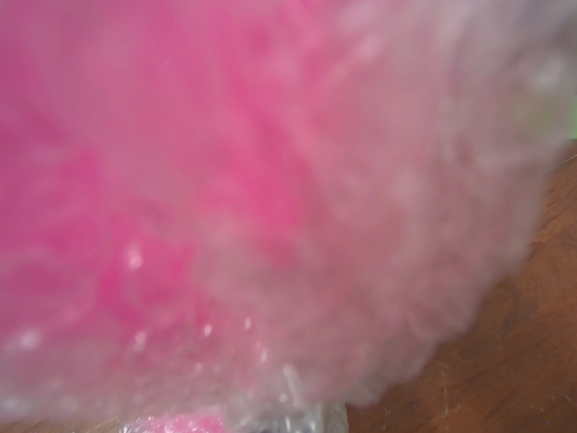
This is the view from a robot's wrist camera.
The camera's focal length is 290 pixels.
> Find the depth of point (526, 374).
Approximately 13.4 centimeters.
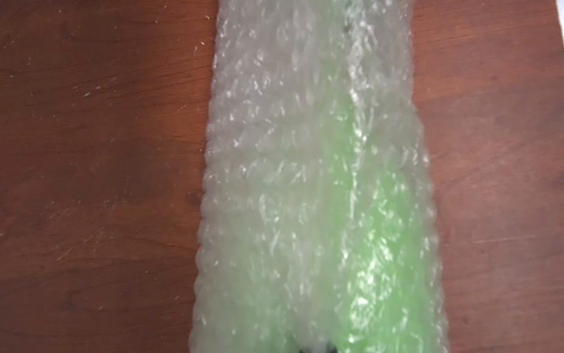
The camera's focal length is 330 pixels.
> Find the depth of point (66, 125).
Approximately 21.6 centimeters.
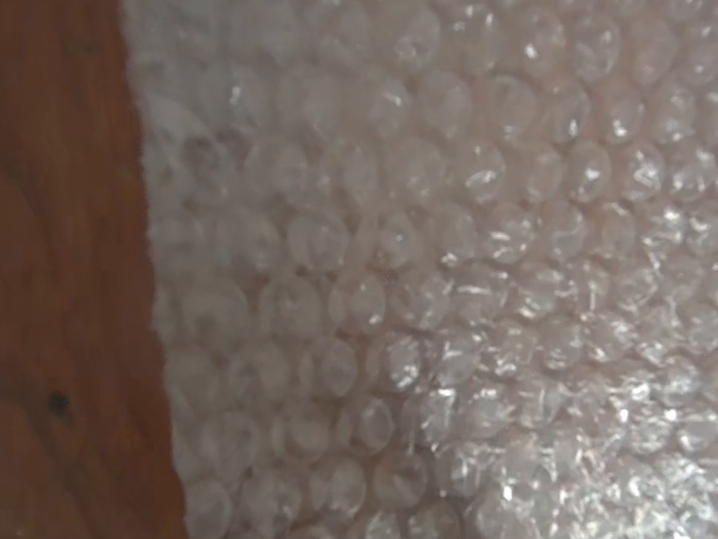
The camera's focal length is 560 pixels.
> Find the depth of point (225, 75).
Approximately 8.9 centimeters.
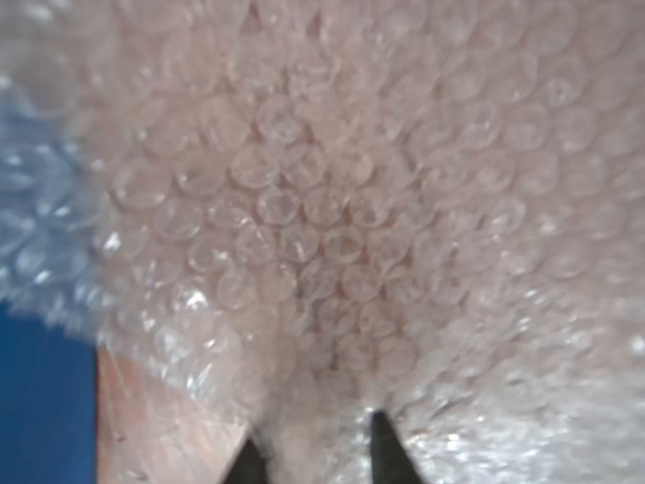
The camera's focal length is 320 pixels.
> Find the depth of point (145, 355).
Approximately 8.7 centimeters.
